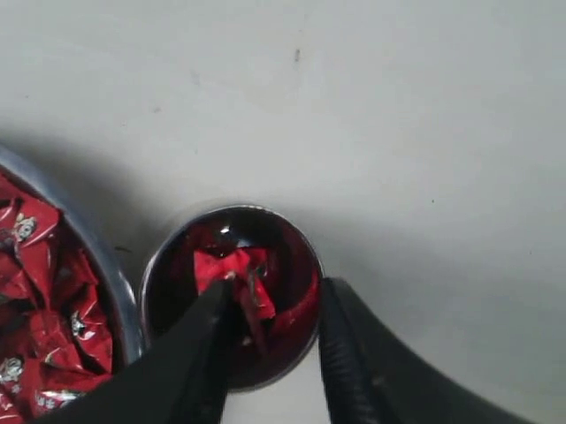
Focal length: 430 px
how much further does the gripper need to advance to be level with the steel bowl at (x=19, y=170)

Roughly 7.1 cm.

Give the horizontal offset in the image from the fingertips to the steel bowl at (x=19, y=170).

Looks like 10.6 cm left.

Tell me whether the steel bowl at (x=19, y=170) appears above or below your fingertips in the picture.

The steel bowl at (x=19, y=170) appears above the fingertips in the picture.

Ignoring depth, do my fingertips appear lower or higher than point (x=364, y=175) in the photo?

The fingertips are lower in the photo.

